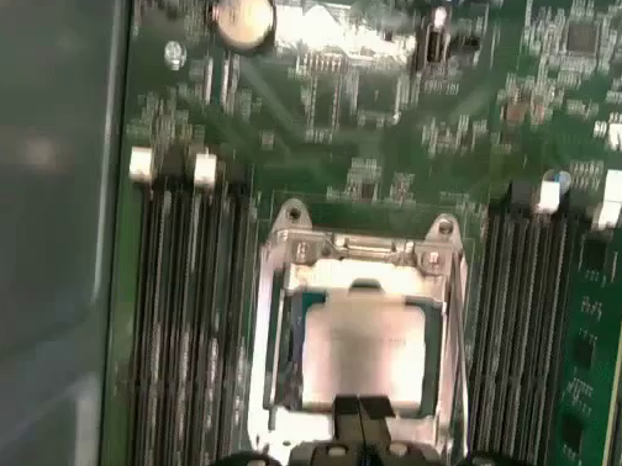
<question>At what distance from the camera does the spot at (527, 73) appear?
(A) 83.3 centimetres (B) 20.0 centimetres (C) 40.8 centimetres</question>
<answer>B</answer>
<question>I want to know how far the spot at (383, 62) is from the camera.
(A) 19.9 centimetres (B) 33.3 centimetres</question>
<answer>A</answer>
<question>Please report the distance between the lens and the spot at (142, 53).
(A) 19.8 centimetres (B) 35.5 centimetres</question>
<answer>A</answer>
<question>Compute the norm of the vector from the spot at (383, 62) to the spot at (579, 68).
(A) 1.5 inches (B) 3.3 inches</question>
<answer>B</answer>
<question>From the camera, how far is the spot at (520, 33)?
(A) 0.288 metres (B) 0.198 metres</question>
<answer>B</answer>
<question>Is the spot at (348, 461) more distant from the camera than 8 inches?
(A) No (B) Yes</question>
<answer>A</answer>
